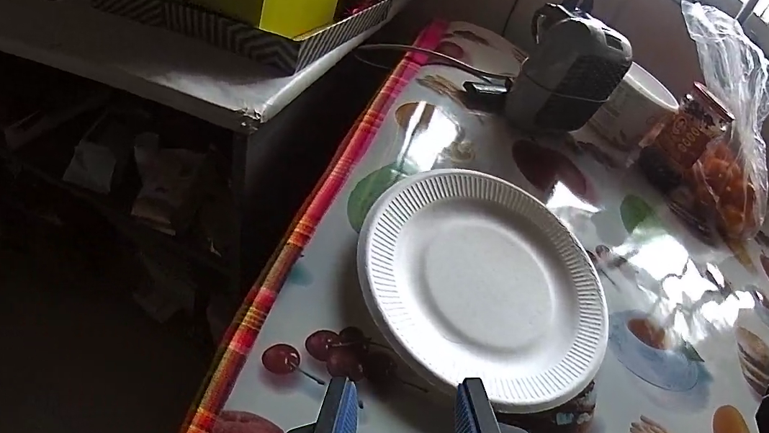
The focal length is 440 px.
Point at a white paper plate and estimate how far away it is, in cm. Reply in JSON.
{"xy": [474, 281], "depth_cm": 27.7}
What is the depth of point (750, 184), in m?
0.453
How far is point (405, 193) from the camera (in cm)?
28.4
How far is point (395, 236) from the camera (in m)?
0.269
